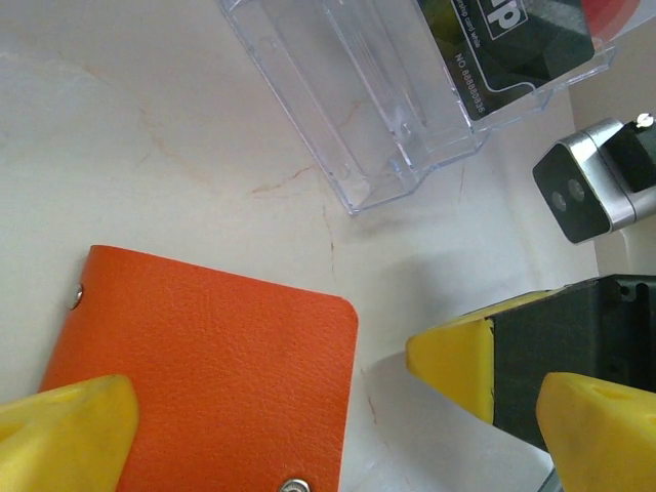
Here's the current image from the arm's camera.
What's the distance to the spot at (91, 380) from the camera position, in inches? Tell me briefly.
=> It's 3 in away.
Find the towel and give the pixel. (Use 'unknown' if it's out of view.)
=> unknown
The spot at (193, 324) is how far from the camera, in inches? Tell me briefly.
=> Around 4 in.
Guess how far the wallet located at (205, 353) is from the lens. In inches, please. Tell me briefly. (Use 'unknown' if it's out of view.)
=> Close to 4 in.
